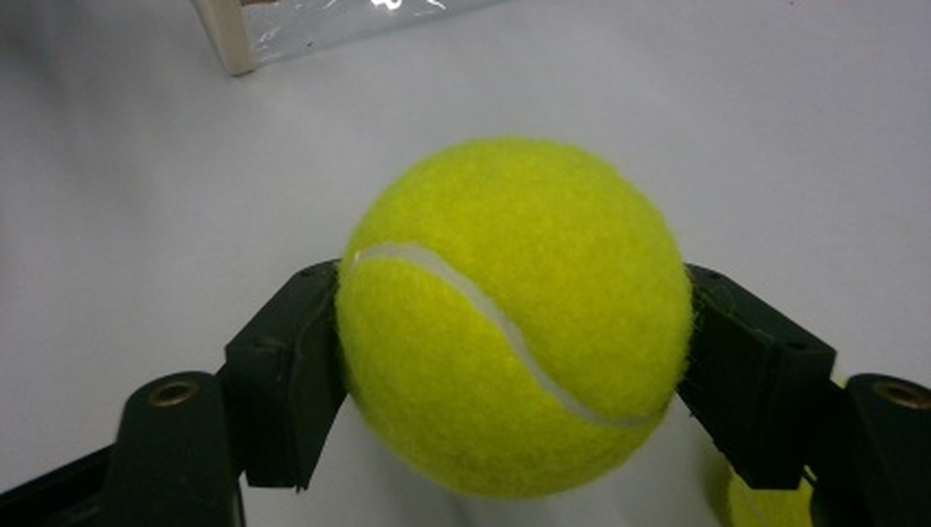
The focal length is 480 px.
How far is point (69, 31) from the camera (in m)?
0.19
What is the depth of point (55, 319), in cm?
15.0
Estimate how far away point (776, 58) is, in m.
0.23
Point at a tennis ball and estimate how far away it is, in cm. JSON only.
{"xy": [514, 308], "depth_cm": 6.5}
